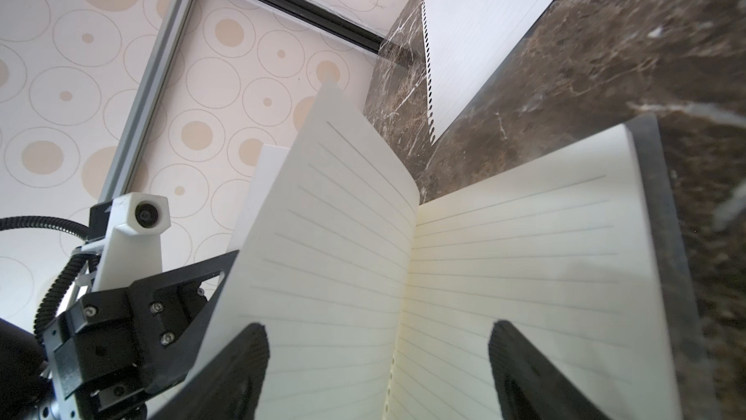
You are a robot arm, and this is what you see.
the lined notebook near [400, 338] in-plane end effector correction = Right 0.02 metres, down 0.11 metres
L/R of the lined page near [534, 251] w.r.t. gripper = Right
the lined notebook near [400, 338] forward separation from fingertips along the gripper's pointing direction = 0.08 metres
the lined page near [534, 251] ahead of fingertips along the gripper's axis = 0.04 metres
